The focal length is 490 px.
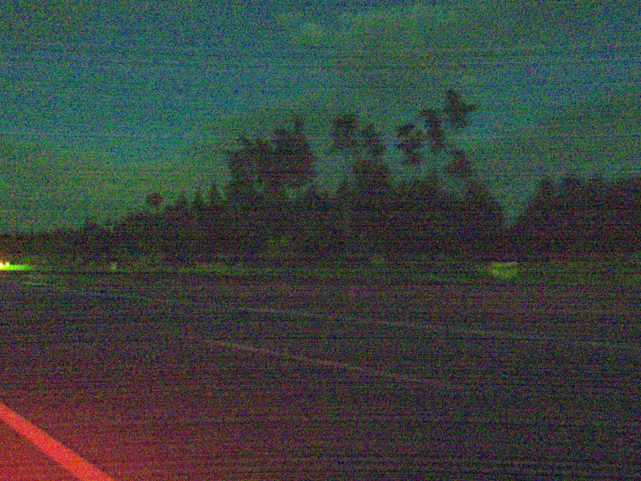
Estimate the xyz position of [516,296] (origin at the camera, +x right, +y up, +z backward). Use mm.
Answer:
(4065, -1130, -9878)

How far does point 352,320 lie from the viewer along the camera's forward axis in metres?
11.1

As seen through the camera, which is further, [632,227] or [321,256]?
[321,256]

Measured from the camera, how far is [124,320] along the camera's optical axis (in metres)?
12.6

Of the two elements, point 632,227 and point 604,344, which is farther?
point 632,227

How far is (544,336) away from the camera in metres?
8.11

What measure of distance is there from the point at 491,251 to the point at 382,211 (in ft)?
58.6

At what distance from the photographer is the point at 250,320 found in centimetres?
1160

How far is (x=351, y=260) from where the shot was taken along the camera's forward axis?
6873cm

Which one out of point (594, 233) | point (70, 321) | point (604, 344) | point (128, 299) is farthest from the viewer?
point (594, 233)

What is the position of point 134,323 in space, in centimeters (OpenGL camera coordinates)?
(-436, -191, -1184)

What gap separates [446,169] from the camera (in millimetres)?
76425

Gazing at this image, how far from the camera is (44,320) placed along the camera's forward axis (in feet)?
43.0

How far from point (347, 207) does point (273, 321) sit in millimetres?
65683

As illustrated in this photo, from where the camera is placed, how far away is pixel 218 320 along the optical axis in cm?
1201

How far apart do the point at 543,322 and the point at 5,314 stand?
1445 centimetres

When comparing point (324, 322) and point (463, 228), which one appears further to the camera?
point (463, 228)

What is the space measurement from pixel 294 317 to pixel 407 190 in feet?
217

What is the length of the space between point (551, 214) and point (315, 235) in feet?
116

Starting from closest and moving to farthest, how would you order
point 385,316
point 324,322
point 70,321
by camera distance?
point 324,322 < point 385,316 < point 70,321

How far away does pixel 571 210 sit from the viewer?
5203 centimetres

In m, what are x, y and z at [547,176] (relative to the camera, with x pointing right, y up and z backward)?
(34.20, 9.42, -71.77)

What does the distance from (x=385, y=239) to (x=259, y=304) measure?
57.3 meters
